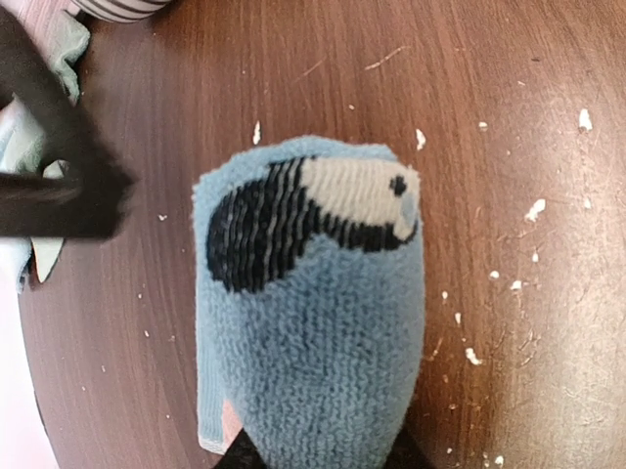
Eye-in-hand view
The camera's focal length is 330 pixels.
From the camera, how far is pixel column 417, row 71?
Approx. 95 millimetres.

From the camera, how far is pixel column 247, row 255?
Approx. 56 millimetres.

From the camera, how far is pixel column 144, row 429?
Approx. 173 millimetres.

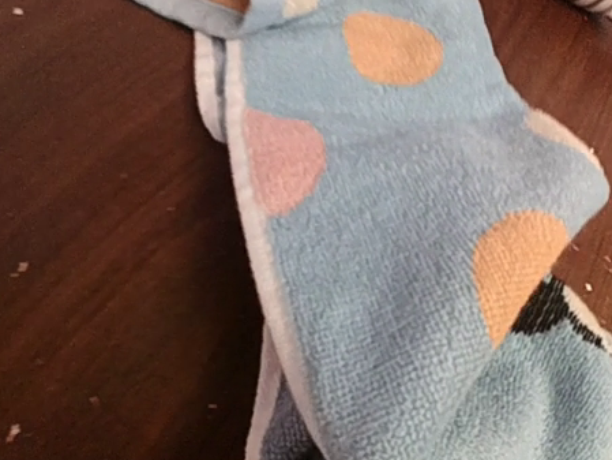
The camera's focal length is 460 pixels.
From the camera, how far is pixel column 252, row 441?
Approx. 111 millimetres.

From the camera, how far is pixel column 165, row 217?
Approx. 138 millimetres.

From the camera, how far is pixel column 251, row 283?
Approx. 136 millimetres.

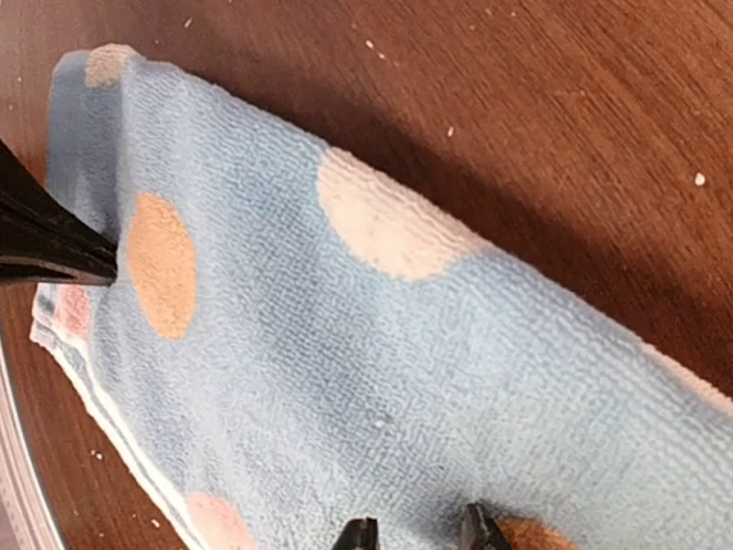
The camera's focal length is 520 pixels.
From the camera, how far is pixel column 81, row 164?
Approx. 180 millimetres.

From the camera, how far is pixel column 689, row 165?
Approx. 79 millimetres.

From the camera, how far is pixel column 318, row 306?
Approx. 117 millimetres.

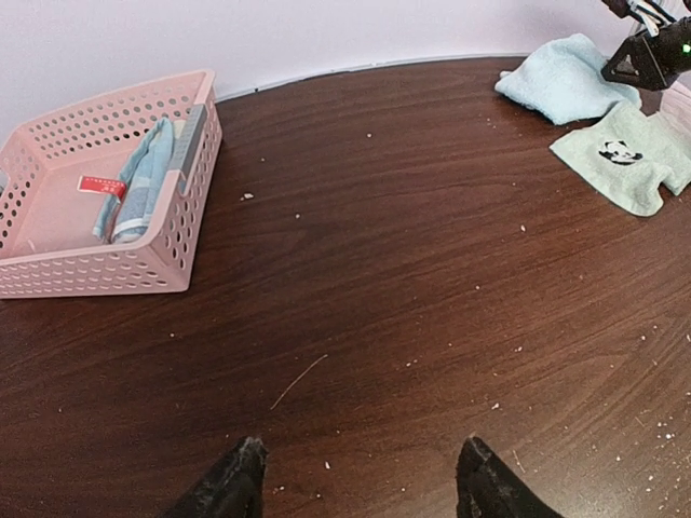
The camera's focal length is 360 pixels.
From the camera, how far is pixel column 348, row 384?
Approx. 240 millimetres.

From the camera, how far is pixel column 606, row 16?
Approx. 447 millimetres.

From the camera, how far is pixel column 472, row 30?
Approx. 445 millimetres.

